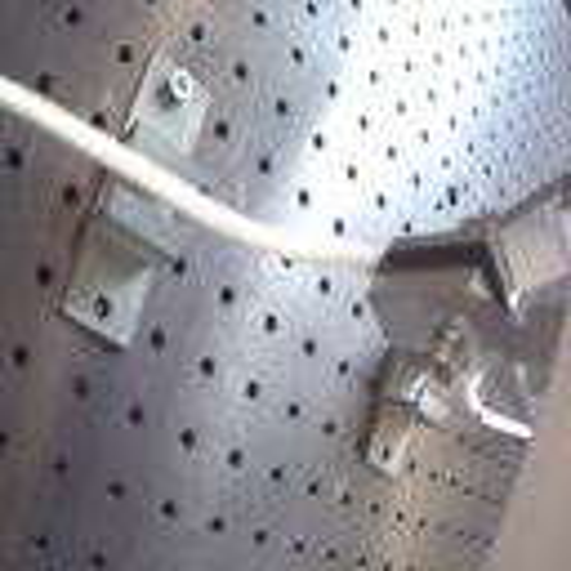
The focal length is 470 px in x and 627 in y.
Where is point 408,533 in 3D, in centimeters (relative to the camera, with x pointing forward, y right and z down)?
(27.6, 7.5, 11.6)

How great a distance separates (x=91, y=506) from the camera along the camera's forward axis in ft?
0.55

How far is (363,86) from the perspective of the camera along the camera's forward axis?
9.89 inches

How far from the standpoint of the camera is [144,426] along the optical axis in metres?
0.18

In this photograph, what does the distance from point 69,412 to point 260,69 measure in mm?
142

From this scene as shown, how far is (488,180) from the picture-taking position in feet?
1.08

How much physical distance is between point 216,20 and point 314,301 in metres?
0.11

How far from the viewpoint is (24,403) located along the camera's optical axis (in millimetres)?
152

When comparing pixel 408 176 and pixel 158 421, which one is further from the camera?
pixel 408 176

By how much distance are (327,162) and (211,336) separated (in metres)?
0.09

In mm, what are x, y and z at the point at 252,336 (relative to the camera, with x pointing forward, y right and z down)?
(210, -17, 16)

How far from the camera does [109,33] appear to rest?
16.9 cm

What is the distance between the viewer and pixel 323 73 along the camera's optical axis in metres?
0.23

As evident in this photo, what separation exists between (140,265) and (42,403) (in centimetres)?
5.5

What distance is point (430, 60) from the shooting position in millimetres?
289

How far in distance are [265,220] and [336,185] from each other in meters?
0.05

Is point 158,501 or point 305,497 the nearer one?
point 158,501

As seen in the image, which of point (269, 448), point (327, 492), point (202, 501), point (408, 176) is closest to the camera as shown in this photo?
point (202, 501)

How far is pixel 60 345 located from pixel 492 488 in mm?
322

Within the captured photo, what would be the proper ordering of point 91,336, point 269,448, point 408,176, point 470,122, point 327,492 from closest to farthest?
point 91,336, point 269,448, point 327,492, point 408,176, point 470,122

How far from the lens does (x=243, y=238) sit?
140 mm

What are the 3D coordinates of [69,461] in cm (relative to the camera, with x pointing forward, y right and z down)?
(16.2, -8.4, 5.0)
